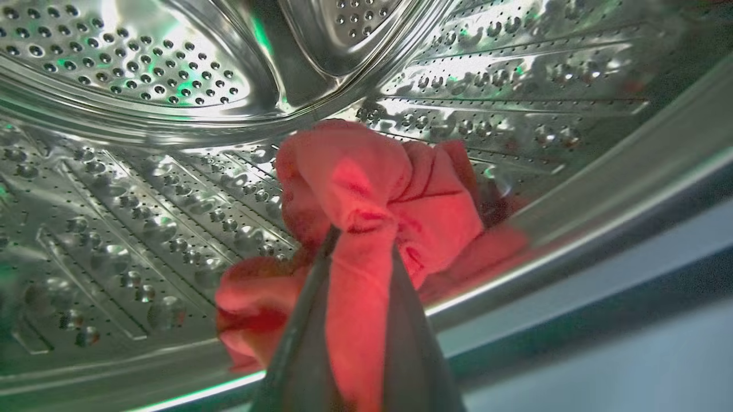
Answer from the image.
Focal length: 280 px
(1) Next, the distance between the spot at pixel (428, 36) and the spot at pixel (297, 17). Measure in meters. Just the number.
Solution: 0.15
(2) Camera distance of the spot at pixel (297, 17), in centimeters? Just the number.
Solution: 28
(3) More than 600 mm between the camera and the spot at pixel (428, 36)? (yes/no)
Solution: No
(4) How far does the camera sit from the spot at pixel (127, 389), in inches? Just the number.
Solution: 5
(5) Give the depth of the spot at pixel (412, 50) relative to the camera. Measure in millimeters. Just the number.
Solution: 333
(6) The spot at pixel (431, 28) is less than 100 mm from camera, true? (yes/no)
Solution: No
